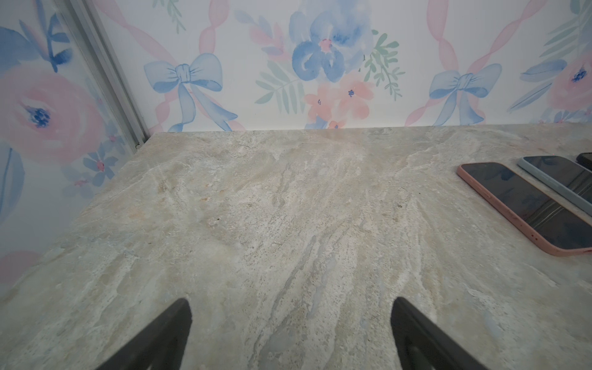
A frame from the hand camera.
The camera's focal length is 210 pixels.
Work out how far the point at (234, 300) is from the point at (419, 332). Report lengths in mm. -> 158 millimetres
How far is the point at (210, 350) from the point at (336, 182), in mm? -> 237 millimetres
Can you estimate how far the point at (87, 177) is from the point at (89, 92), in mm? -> 138 millimetres
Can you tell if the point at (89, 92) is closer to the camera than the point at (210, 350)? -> No
